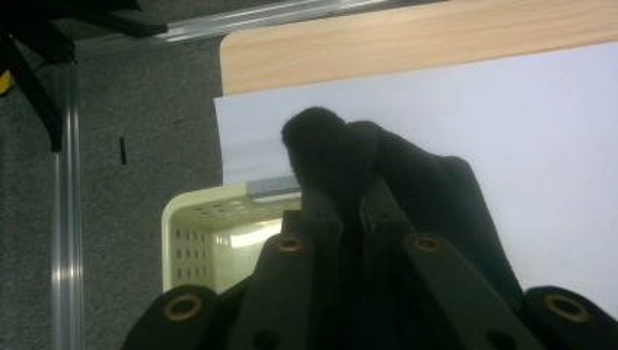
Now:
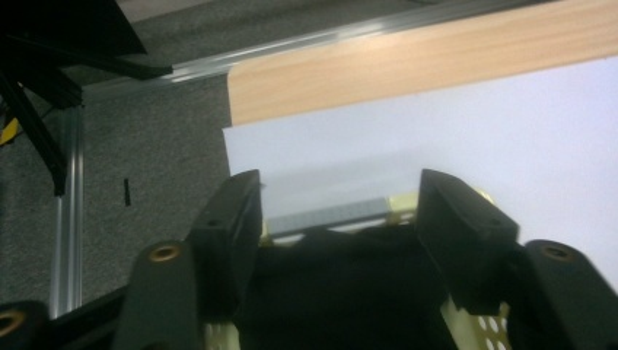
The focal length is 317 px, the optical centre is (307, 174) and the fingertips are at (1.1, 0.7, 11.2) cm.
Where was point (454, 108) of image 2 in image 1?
[426, 89]
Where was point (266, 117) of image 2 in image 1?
[255, 88]
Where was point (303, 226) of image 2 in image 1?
[286, 188]
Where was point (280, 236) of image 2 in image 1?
[262, 197]
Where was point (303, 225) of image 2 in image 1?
[286, 187]
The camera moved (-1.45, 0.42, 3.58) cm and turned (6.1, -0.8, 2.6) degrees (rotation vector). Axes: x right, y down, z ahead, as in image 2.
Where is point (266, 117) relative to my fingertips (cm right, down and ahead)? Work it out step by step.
Same point in image 1: (255, 88)
Lens distortion: small
With the camera's turn undone = (255, 88) rotated by (-6.1, 0.8, -2.6) degrees = (258, 126)
Shift in y = 126 - 117 = 9 px, too small to triangulate
Depth by eye ≈ 35.0 cm
Right of the camera = (x - centre x) · depth / focal length = (266 - 307) · 35.0 / 317 = -4.5 cm
Down from the camera = (y - centre y) · depth / focal length = (117 - 174) · 35.0 / 317 = -6.3 cm
Offset = (right, down, depth) - fingertips = (-4.5, -6.3, 35.0) - (1.1, 0.7, 11.2) = (-5.6, -7.0, 23.8) cm
If I closed now, would that point be between the fingertips? no
